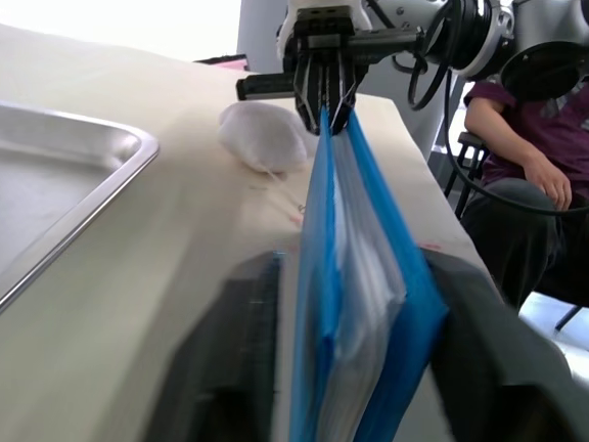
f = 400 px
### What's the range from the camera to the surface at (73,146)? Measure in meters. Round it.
Roughly 0.30 meters from the viewpoint.

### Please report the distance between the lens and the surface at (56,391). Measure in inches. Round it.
The depth is 6 inches.

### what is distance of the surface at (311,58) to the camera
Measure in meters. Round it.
That's 0.24 meters.

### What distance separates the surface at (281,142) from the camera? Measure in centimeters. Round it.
Estimated at 31 centimeters.

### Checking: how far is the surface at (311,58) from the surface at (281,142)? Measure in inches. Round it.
Roughly 3 inches in a straight line.

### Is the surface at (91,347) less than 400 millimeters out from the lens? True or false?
True

